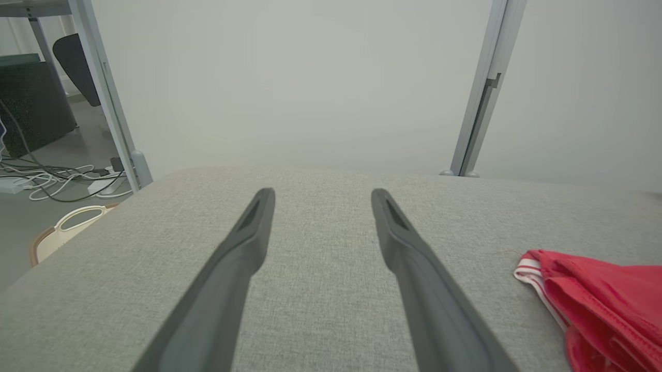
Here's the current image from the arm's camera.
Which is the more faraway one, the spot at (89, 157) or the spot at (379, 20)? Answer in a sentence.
In this photo, of the spot at (89, 157) and the spot at (379, 20), the more distant one is the spot at (89, 157).
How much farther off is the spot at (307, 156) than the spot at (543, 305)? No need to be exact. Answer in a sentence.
The difference in camera distance, the spot at (307, 156) minus the spot at (543, 305), is 562 mm.
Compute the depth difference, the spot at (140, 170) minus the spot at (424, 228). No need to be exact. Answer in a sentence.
Relative to the spot at (424, 228), the spot at (140, 170) is further back by 588 mm.
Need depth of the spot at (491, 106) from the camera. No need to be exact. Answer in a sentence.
Looking through the camera, the spot at (491, 106) is about 637 mm away.
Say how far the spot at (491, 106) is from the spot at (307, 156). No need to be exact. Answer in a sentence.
Measured in 3D, the distance from the spot at (491, 106) to the spot at (307, 156) is 507 mm.
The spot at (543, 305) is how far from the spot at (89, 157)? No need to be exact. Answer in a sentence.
A straight line from the spot at (89, 157) to the spot at (543, 305) would be 1792 mm long.
